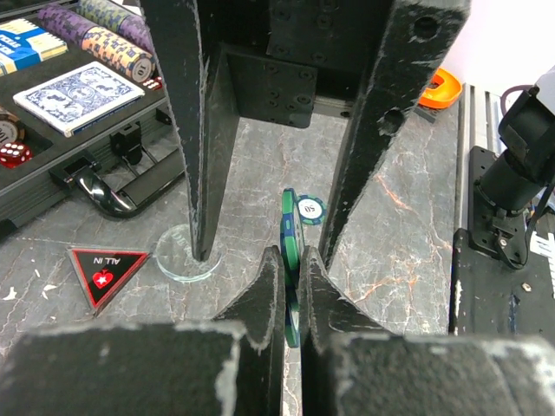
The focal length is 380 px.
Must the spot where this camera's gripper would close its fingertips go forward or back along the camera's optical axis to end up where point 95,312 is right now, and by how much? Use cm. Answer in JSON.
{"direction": "forward", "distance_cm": 14.6}

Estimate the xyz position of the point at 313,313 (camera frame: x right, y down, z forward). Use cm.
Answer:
(0.8, 2.3, 8.3)

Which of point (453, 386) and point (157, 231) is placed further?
point (157, 231)

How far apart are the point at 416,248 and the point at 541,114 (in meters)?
0.184

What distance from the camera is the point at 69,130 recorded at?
336mm

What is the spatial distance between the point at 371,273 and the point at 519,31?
0.523 metres

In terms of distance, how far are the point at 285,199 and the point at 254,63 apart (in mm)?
59

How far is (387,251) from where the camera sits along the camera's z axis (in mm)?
390

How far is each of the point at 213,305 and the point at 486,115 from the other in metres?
0.560

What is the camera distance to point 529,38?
596mm

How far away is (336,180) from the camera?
5.94 inches

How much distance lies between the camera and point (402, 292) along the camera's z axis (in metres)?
0.361

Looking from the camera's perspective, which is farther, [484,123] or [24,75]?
[484,123]

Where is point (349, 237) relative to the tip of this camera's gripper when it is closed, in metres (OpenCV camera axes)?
(0.070, 0.013, 0.244)

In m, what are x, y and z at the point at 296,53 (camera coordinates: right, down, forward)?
(0.007, -0.060, 0.145)

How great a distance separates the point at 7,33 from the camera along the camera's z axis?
400mm

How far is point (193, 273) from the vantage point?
12.98 inches

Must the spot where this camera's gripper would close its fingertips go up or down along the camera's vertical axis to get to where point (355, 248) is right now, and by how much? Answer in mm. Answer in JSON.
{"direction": "down", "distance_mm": 23}

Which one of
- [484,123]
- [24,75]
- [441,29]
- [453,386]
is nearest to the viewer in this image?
[453,386]

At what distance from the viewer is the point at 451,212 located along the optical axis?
0.448 m

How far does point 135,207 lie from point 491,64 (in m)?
0.644

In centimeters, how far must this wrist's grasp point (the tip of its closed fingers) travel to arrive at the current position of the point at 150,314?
20.1

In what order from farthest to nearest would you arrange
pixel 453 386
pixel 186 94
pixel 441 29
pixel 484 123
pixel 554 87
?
pixel 484 123 → pixel 554 87 → pixel 186 94 → pixel 441 29 → pixel 453 386

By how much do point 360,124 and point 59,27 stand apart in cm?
43.5

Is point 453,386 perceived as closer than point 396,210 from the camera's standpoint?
Yes

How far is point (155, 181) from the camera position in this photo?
36.7 cm

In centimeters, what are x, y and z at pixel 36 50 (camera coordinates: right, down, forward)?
(-24.2, -15.9, 39.0)
